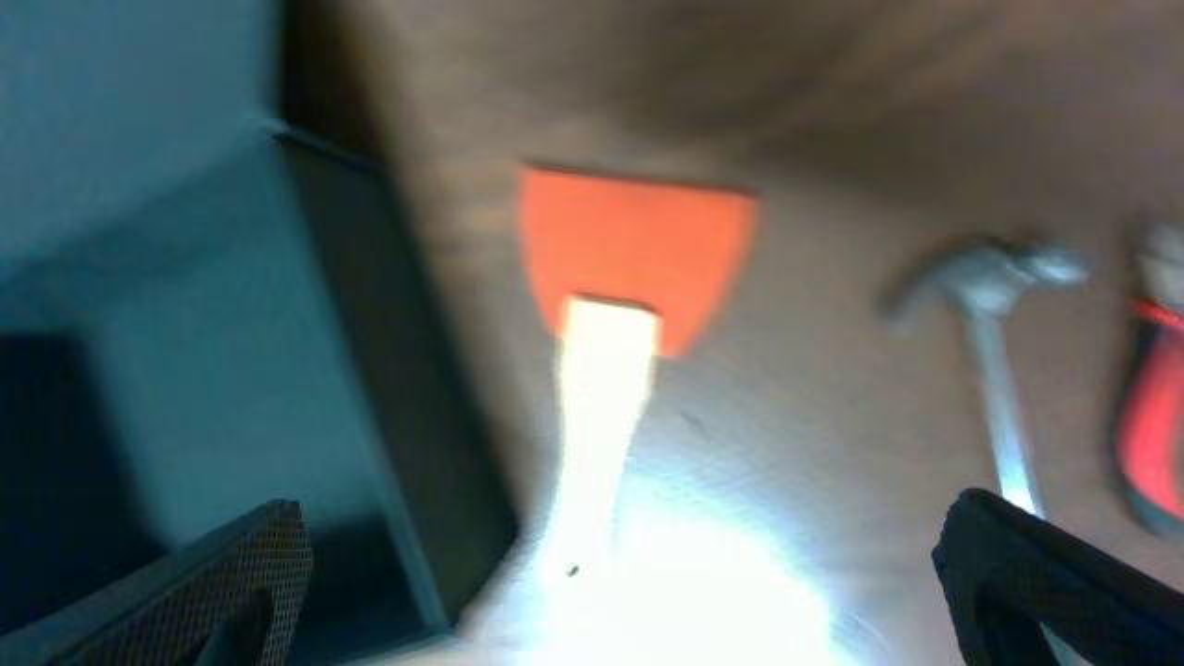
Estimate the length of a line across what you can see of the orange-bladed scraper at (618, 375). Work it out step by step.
Actual size ≈ 16.9 cm
Opposite edges: (596, 569), (641, 183)
Size in pixels = sqrt((641 - 596)^2 + (569 - 183)^2) = 389 px
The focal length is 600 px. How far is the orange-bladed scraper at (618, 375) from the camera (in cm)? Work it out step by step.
Depth = focal length * actual size / size in pixels = 600 * 16.9 / 389 = 26.1 cm
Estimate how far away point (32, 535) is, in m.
0.263
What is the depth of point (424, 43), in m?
0.273
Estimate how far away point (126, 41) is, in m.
0.254
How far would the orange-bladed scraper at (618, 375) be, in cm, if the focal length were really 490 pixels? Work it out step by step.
Depth = focal length * actual size / size in pixels = 490 * 16.9 / 389 = 21.3 cm
